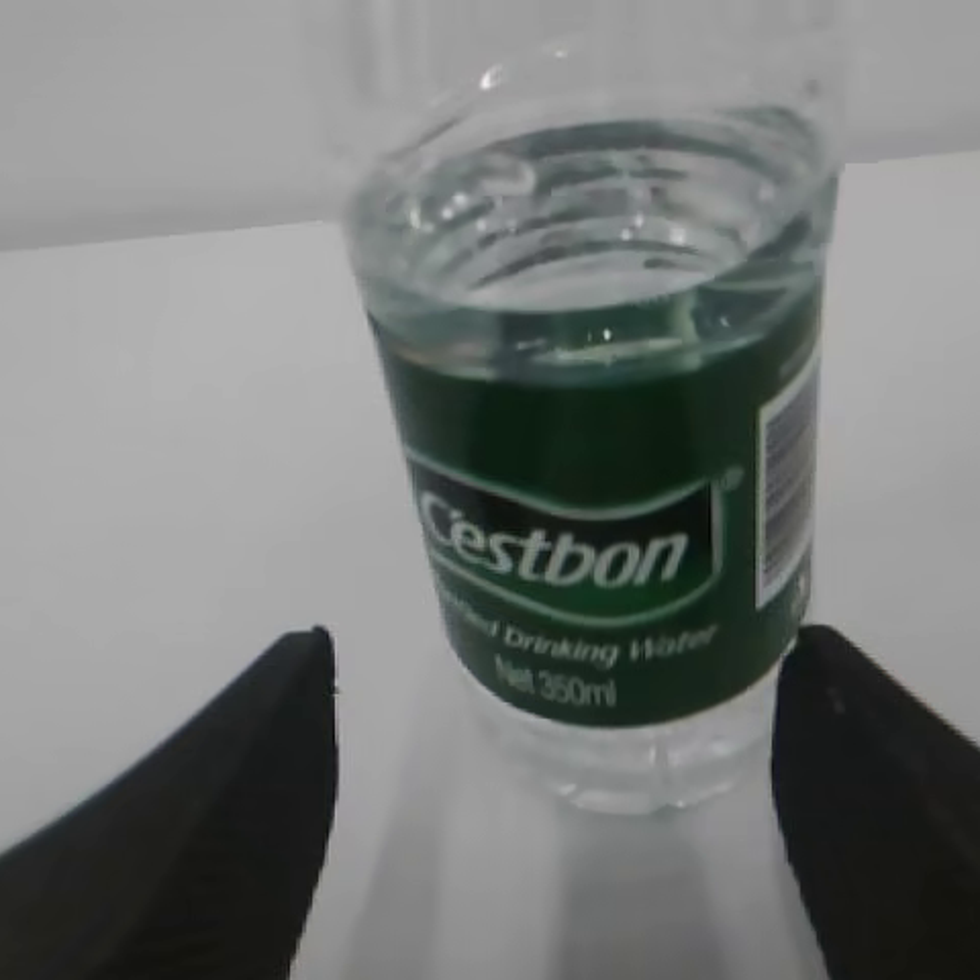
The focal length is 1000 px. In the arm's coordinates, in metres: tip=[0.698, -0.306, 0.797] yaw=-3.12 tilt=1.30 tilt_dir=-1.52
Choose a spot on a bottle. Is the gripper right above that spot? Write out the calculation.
Bottle: pixel (591, 511)
Where the gripper would land: (580, 857)
Offset right in the picture ≈ 0.007 m
Offset up in the picture ≈ 0.007 m
Picture right, in the arm's axes = (cos(yaw), sin(yaw)) = (cos(-3.12), sin(-3.12)) = (-1.000, -0.022)
Picture up, in the arm's axes = (-sin(yaw), cos(yaw)) = (0.022, -1.000)
Move = offset right · picture right + offset up · picture up = 0.007 · (-1.000, -0.022) + 0.007 · (0.022, -1.000) = (-0.007, -0.007) m
New position = tip + move = (0.698, -0.306) + (-0.007, -0.007) = (0.691, -0.313) m
Distance to move = √((-0.007)² + (-0.007)²) = 0.010 m
Lined up (within 0.02 m)? 0.010 < 0.02, so yes
